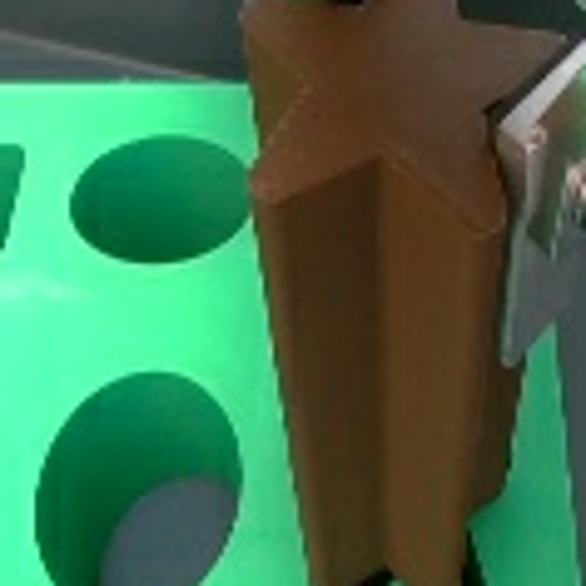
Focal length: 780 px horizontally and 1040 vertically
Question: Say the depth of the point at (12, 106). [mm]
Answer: I'd estimate 269 millimetres.

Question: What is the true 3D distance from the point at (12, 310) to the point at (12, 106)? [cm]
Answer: Looks like 6.2 centimetres.

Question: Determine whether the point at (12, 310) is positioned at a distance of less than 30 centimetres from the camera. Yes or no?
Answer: Yes

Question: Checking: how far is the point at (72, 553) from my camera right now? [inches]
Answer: Maybe 8.8 inches.

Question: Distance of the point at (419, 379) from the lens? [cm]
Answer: Its depth is about 13.3 centimetres.

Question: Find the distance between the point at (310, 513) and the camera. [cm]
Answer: I'd estimate 15.7 centimetres.

